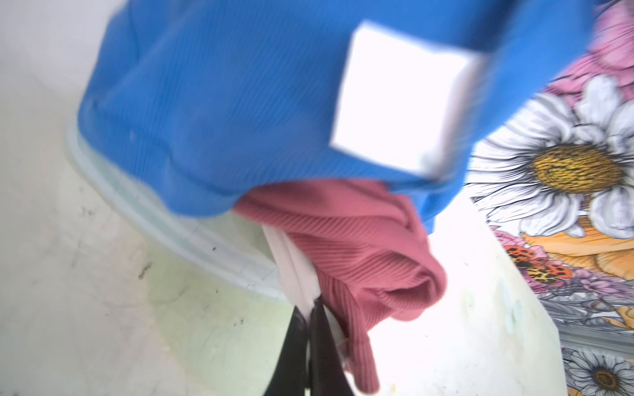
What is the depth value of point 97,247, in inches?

4 in.

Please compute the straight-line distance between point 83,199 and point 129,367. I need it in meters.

0.08 m.

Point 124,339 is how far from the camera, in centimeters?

10 cm.

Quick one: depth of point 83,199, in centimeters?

10 cm.

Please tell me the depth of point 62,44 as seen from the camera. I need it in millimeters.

111 mm.

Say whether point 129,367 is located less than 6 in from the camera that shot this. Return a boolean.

True

